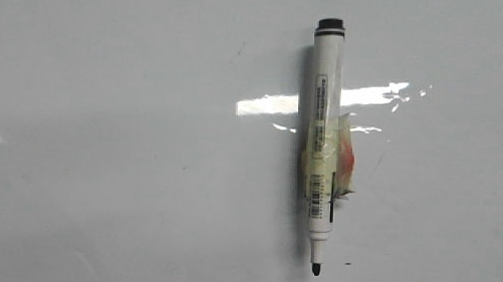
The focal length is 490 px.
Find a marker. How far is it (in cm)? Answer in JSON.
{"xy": [321, 149], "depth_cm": 25.8}
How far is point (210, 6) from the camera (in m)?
0.27
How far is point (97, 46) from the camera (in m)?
0.27
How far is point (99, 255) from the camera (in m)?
0.29
